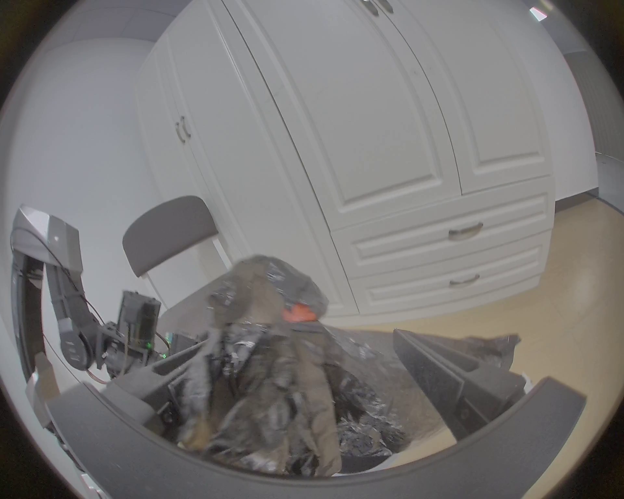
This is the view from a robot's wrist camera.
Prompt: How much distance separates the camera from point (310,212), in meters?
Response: 0.511m

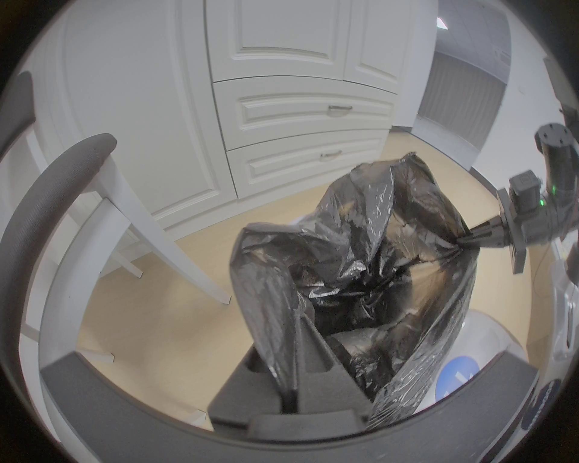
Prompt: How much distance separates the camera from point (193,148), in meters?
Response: 0.336m

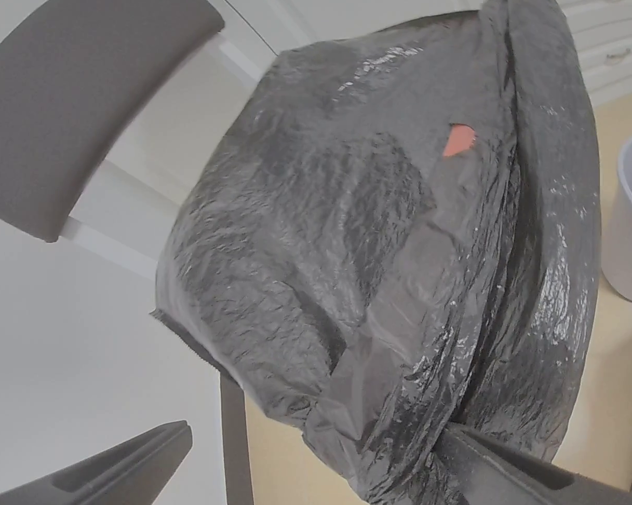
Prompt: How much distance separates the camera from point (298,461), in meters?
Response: 0.557m

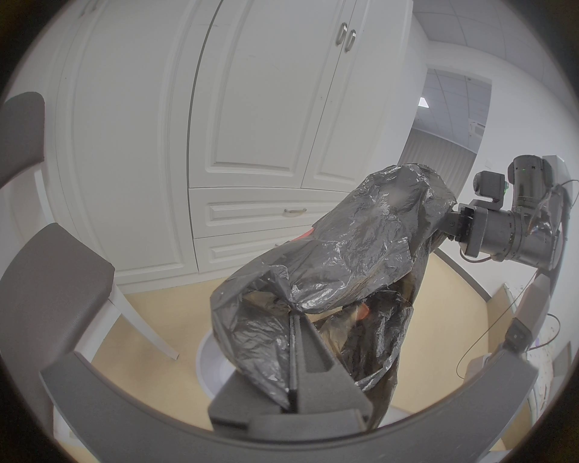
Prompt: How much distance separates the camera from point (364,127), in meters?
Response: 0.567m

